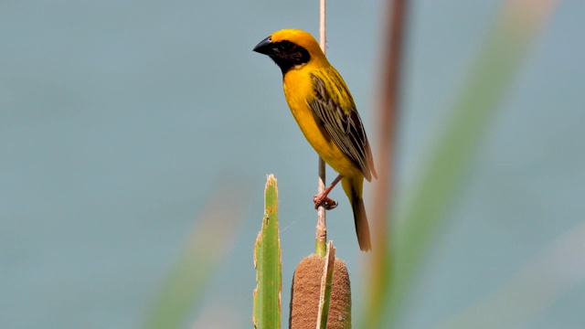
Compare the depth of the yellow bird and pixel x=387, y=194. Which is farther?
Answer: The yellow bird
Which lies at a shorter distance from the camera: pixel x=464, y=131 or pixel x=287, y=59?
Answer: Pixel x=464, y=131
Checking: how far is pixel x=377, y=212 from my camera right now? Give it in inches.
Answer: Approx. 14.8 in
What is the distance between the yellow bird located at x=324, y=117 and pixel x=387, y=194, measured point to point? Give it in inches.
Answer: Approx. 15.2 in
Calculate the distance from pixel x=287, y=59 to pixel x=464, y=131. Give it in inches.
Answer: Approx. 14.9 in
